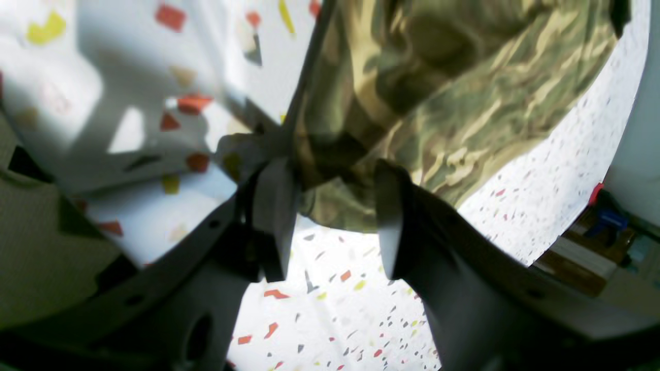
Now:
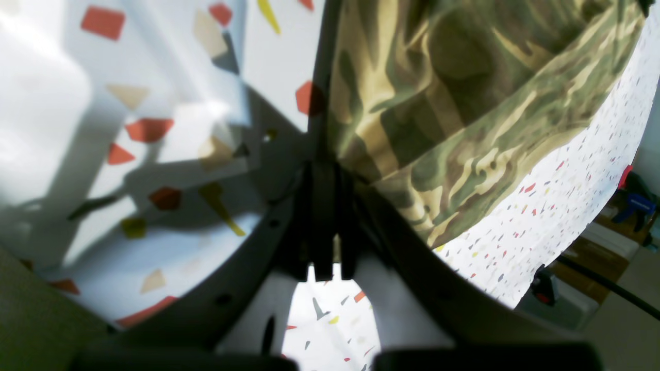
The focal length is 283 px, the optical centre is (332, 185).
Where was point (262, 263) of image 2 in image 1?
on the gripper
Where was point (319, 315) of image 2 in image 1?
[310, 288]
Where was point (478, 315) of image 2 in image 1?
on the gripper
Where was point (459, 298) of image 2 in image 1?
on the gripper
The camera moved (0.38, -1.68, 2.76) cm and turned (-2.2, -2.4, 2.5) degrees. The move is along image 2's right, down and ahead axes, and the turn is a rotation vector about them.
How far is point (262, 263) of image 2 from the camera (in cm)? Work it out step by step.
Match in image 1: it moves with the camera, so can't triangulate
Depth ≈ 6.7 cm
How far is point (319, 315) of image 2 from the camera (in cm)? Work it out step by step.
Match in image 1: (310, 288)
Lens distortion: small
With the camera's turn undone = (310, 288) rotated by (2.2, 2.4, -2.5) degrees = (326, 276)
Parallax in y = 276 - 315 = -39 px
Pixels from centre = 276 - 185 = 91 px
Depth = (focal length × move down - pixels from centre × move ahead) / parallax = (283 × (-1.68) - 91 × 2.76) / (-39) = (-475.44 - 251.16) / (-39) = -726.6 / (-39) = 18.6 cm
